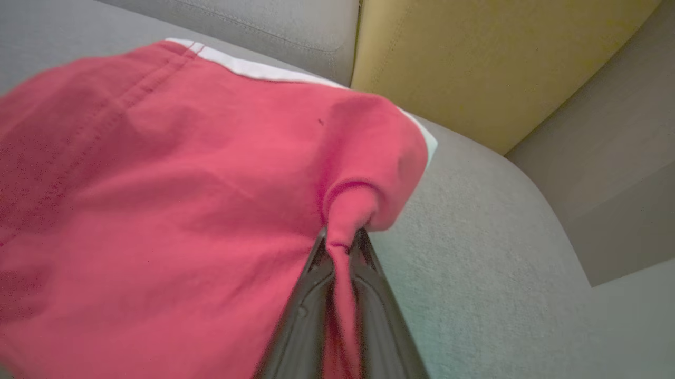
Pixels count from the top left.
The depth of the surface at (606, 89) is 316 mm.
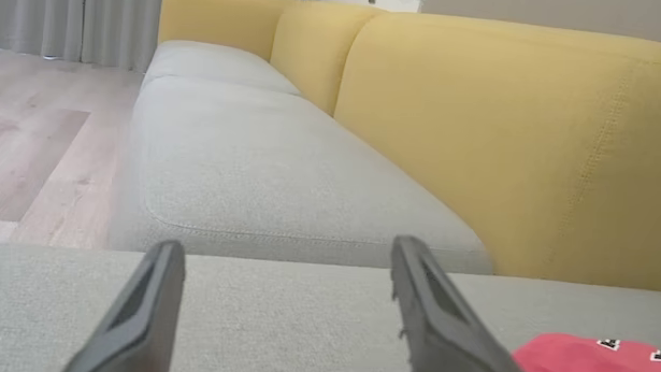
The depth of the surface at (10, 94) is 2220 mm.
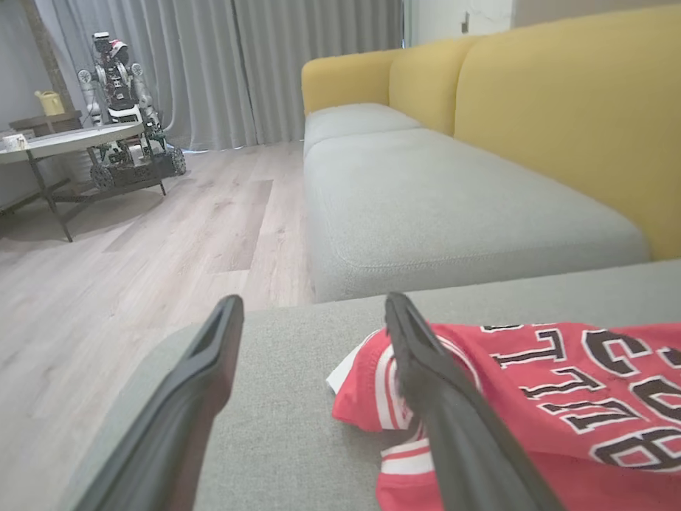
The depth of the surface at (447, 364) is 78 mm.
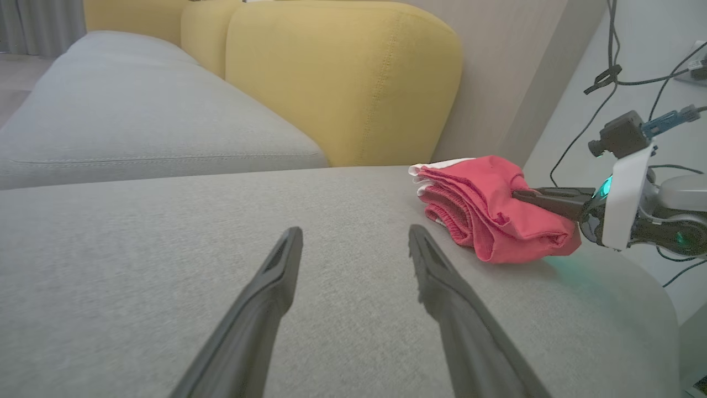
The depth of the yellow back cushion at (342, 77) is 634 mm.
